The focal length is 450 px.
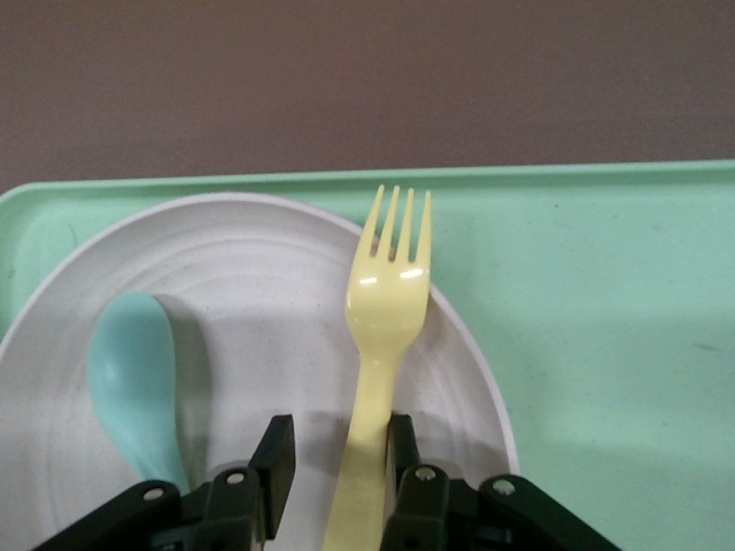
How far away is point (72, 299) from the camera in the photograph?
0.17 m

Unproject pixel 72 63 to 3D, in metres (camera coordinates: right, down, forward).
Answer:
(-0.136, -0.097, 0.201)

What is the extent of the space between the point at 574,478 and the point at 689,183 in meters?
0.11

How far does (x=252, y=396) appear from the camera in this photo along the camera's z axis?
0.17 metres

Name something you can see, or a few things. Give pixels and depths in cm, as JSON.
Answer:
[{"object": "small pale-yellow plastic fork", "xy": [384, 332], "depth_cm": 14.5}]

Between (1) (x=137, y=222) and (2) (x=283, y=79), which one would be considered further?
(2) (x=283, y=79)

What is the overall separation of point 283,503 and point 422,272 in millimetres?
86

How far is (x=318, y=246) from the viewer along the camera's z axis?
16.3 centimetres

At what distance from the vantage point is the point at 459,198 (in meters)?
0.17

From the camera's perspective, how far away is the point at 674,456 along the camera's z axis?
0.490ft

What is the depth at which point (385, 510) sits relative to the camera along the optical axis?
137 mm

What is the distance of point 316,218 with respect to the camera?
0.15m

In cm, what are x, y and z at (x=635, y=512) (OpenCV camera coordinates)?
(9.1, 8.0, 15.0)

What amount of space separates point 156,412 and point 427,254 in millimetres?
114

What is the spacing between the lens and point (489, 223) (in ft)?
0.54

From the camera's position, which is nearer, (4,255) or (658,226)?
(658,226)

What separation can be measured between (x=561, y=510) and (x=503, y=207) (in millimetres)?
101
